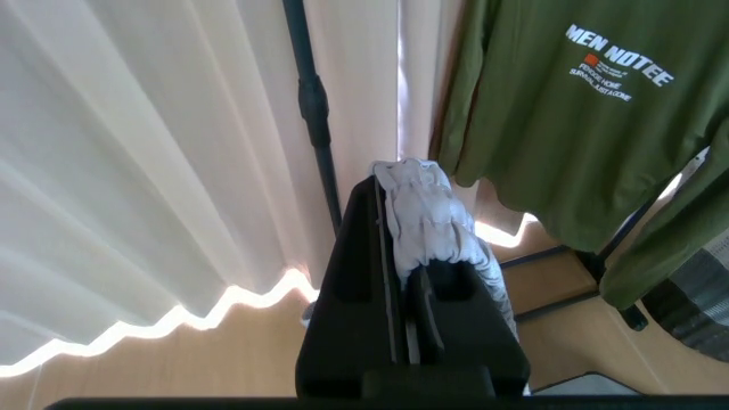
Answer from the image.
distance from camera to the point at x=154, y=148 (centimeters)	64
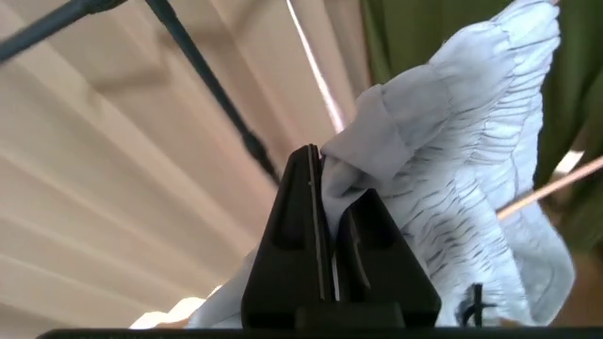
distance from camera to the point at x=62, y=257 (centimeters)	93
